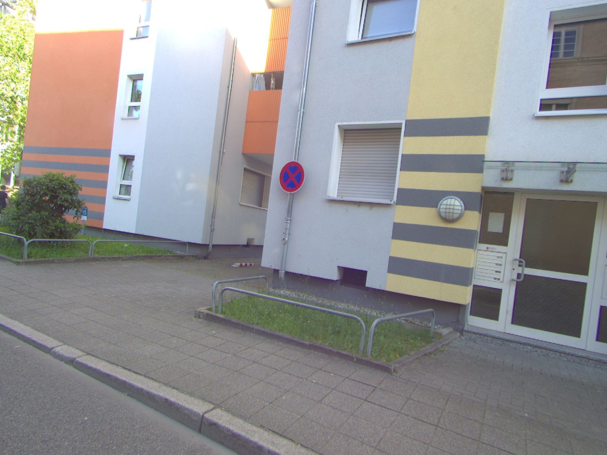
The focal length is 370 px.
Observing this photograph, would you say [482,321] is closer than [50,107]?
Yes

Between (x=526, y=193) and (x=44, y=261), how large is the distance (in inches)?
374

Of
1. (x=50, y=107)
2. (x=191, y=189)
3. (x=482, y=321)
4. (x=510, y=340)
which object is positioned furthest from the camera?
(x=50, y=107)

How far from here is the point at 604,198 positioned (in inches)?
212

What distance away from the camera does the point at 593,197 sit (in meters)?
5.45

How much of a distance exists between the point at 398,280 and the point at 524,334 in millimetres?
1998

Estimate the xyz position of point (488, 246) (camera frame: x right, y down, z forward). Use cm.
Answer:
(295, 29, 604)

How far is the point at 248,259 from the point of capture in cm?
1429

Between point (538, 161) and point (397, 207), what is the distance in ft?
6.82

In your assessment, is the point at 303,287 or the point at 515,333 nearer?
the point at 515,333

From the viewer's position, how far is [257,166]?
1435cm

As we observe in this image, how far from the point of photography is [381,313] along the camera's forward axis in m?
6.27

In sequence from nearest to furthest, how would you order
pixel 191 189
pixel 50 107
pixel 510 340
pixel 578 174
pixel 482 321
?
1. pixel 578 174
2. pixel 510 340
3. pixel 482 321
4. pixel 191 189
5. pixel 50 107

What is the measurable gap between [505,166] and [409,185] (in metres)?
1.39

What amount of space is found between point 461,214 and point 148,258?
8.20 m

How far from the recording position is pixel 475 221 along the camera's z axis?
5749 mm

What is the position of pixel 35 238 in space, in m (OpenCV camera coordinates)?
(-6.39, 0.25, 8.76)

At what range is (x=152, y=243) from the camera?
1057 cm

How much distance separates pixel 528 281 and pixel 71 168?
50.8 feet

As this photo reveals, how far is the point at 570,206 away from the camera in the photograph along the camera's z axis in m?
6.71

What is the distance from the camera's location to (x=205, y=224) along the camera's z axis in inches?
466

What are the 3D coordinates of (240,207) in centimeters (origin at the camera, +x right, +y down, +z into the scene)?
(-229, -70, 1353)

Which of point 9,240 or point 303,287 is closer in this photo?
point 303,287
